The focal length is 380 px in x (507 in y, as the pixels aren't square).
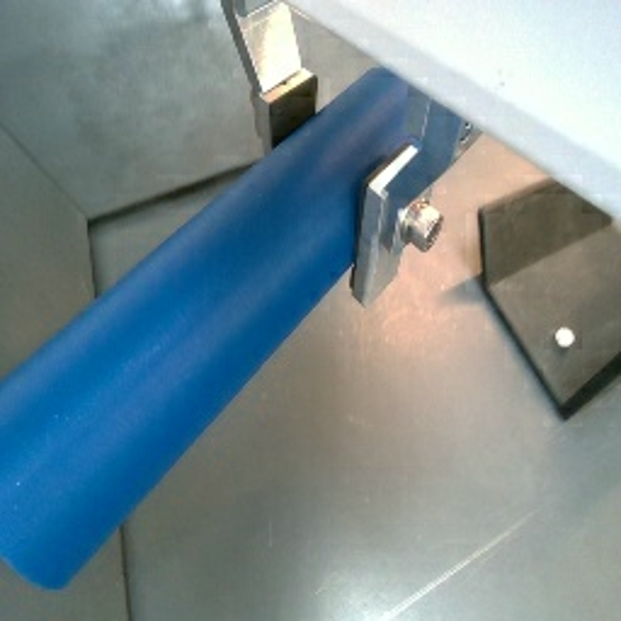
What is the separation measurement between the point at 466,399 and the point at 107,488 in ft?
0.664

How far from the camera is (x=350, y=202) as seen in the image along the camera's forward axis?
0.134 m

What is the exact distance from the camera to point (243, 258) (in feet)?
0.380

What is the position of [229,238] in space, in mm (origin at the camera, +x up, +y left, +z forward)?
(17, 23, 117)

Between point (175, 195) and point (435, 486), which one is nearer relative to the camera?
point (435, 486)

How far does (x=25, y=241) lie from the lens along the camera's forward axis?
0.736ft

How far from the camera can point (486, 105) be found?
62 mm

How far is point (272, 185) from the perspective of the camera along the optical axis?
0.415 feet

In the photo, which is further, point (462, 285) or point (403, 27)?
point (462, 285)

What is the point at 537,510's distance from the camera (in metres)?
0.205

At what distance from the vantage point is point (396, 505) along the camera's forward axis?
0.673 feet

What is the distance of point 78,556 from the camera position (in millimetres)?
99

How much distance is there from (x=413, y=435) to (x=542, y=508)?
0.240 ft

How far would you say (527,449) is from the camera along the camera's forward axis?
0.220 metres

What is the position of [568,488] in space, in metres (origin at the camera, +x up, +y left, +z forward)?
(-0.074, -0.149, 0.211)

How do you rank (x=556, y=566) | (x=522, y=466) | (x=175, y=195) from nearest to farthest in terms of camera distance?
(x=556, y=566) < (x=522, y=466) < (x=175, y=195)

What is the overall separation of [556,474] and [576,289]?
10.3 centimetres

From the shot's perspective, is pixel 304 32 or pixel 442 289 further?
pixel 304 32

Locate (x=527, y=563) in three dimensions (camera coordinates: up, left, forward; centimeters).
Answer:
(-9.7, -11.6, 19.4)

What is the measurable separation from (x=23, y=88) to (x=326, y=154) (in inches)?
9.56

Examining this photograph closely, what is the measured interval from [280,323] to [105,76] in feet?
0.772

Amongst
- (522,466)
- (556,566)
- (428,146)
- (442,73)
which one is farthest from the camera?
(522,466)

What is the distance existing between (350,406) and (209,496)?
0.089 m
